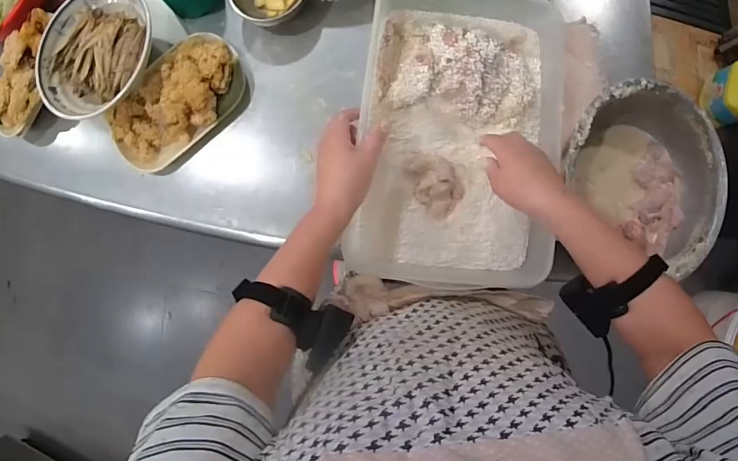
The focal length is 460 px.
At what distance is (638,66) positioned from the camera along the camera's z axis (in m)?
0.614

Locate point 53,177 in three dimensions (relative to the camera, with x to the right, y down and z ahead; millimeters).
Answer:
(-547, -60, 655)

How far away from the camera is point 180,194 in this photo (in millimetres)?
643

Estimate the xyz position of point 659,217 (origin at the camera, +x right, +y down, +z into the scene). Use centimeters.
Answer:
(43.5, 0.1, 59.2)

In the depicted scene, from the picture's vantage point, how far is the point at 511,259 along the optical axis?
1.903 feet

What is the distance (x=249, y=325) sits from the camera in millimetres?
388

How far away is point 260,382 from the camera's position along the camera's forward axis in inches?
15.22

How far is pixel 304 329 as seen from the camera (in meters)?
0.440

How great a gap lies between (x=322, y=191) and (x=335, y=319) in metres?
0.135

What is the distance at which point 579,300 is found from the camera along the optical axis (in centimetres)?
44.8

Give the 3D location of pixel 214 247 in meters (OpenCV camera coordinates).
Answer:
(-0.481, 0.066, 1.382)

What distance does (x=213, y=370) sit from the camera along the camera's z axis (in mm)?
367

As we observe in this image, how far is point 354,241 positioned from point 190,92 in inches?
11.63

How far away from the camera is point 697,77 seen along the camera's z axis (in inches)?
53.49
